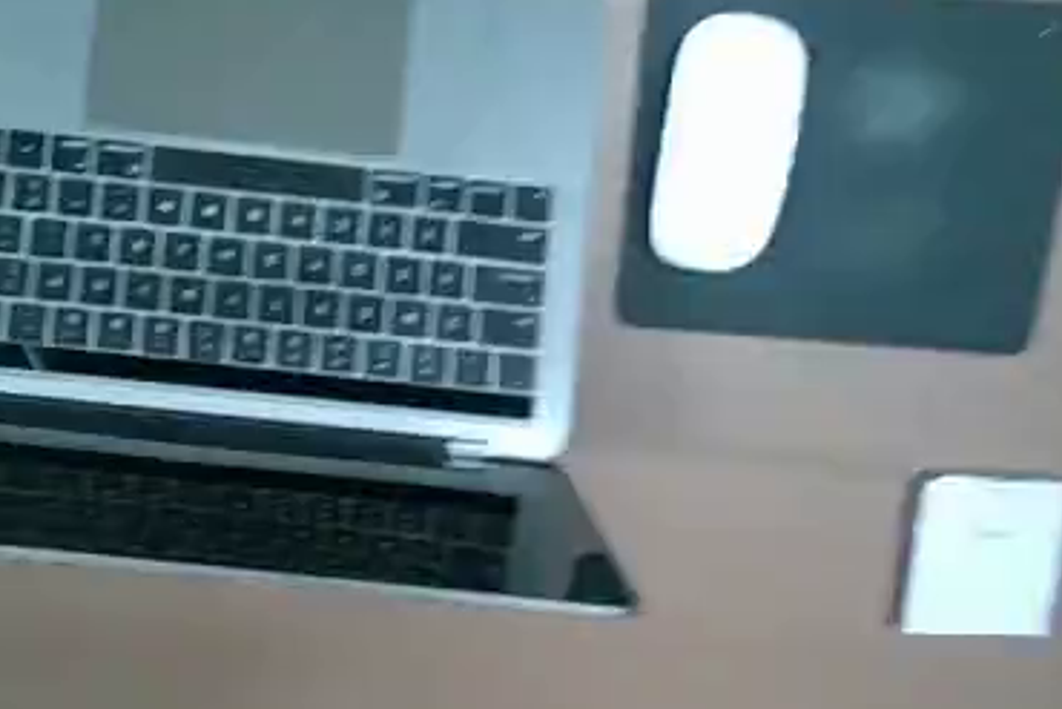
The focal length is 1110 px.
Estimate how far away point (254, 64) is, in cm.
47.6
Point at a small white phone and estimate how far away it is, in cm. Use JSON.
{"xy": [985, 552], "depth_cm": 56.3}
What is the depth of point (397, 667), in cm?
60.3
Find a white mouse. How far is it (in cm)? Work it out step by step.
Location: (719, 139)
Opposite edges: (707, 270), (750, 13)
Span in pixels = √((750 - 707)² + (270 - 13)²) = 261 px
Physical span ≈ 11.4 cm
Depth = focal length · physical span / span in pixels = 1110 · 11.4 / 261 = 48.5 cm
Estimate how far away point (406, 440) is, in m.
0.471
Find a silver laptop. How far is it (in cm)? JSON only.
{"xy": [222, 219], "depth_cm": 47.4}
